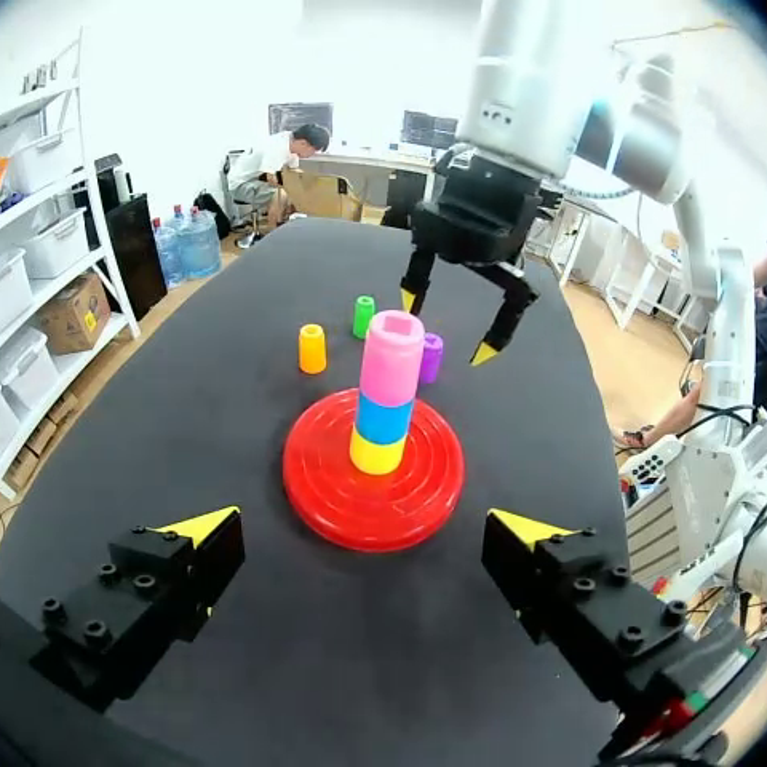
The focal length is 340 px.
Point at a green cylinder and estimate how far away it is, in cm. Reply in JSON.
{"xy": [366, 304], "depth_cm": 42.4}
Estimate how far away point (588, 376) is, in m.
0.45
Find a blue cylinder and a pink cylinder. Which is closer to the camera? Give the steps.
Blue cylinder: at (384, 424), depth ≈ 24.4 cm
Pink cylinder: at (395, 344), depth ≈ 19.9 cm
Comparison: 19.9 < 24.4
Closer to the camera: pink cylinder
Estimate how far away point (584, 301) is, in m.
2.20
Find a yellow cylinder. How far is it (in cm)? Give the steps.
Pixel: (373, 459)
Edges: (350, 449), (401, 457)
Span in the image = √((401 - 350)² + (457 - 449)²) = 52 px
True span ≈ 4.3 cm
Depth = focal length × true span / span in the image = 340 × 4.3 / 52 = 28.1 cm
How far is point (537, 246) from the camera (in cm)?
264.4
